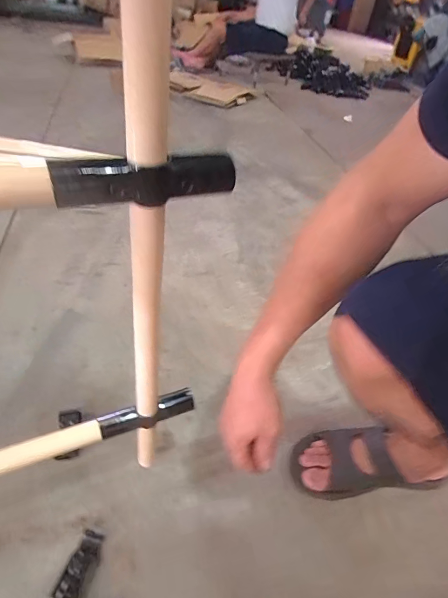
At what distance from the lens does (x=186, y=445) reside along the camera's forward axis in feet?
2.066

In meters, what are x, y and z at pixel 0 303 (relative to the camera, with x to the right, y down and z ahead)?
(-0.496, 0.011, 0.819)

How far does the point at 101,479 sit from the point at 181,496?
131 mm

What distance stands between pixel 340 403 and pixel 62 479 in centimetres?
51.6

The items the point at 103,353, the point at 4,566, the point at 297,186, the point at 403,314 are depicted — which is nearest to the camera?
the point at 403,314

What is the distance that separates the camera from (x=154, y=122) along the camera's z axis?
245mm

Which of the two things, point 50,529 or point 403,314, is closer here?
point 403,314

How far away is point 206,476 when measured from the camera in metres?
0.595

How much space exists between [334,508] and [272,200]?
42.43 inches

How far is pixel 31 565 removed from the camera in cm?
49.3

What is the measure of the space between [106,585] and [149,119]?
56.9 cm

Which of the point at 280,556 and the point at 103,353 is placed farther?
the point at 103,353

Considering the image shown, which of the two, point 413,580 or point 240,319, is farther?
point 240,319

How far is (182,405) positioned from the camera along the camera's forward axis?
51.7cm

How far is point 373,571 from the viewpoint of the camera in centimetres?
51.4

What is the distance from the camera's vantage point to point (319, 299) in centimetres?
40.5

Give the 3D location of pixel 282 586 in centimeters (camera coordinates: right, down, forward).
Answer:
(8.3, 40.1, 49.5)

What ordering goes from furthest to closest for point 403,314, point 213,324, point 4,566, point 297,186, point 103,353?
point 297,186
point 213,324
point 103,353
point 4,566
point 403,314

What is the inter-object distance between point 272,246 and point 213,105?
1.429m

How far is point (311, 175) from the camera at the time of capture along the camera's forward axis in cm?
158.1

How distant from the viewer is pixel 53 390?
0.671 m

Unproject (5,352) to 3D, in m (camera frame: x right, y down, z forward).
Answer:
(-0.455, 0.112, 0.767)

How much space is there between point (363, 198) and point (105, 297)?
69.1cm
